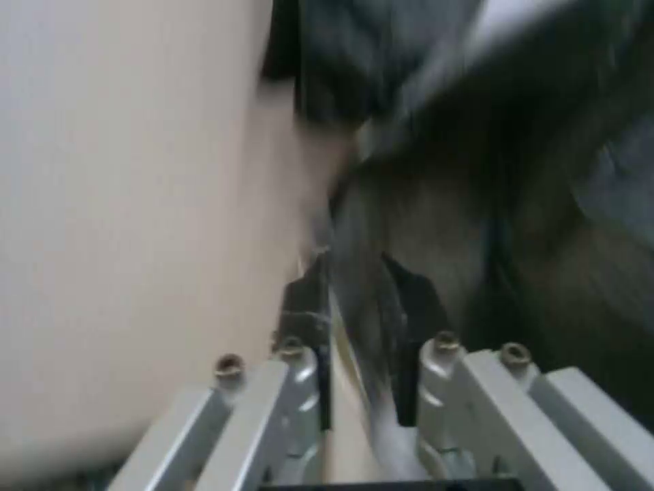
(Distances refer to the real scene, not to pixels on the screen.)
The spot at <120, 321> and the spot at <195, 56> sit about 25.7 centimeters from each other.
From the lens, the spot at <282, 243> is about 45.0 centimeters away.
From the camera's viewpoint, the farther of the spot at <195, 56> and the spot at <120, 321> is the spot at <120, 321>.
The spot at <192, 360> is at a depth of 46.6 centimeters.
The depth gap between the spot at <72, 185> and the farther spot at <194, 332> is 11.3 centimeters.
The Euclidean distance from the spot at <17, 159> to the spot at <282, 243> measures 27.8 centimeters.
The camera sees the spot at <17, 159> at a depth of 31.3 centimeters.
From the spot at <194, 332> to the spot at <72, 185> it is 19.3 centimeters.
